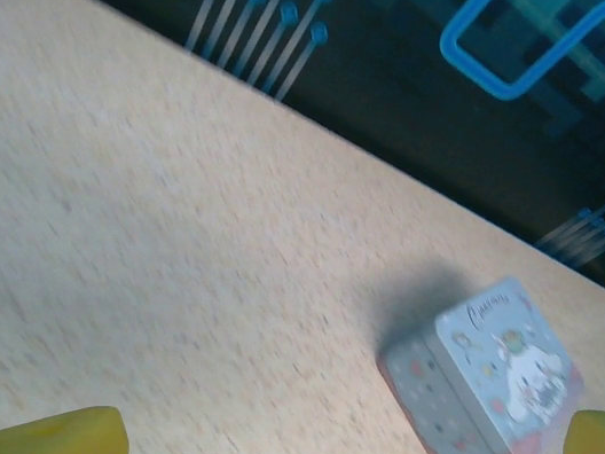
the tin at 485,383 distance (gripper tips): 0.277 meters
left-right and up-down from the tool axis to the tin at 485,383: 0.108 meters to the right; 0.161 meters down
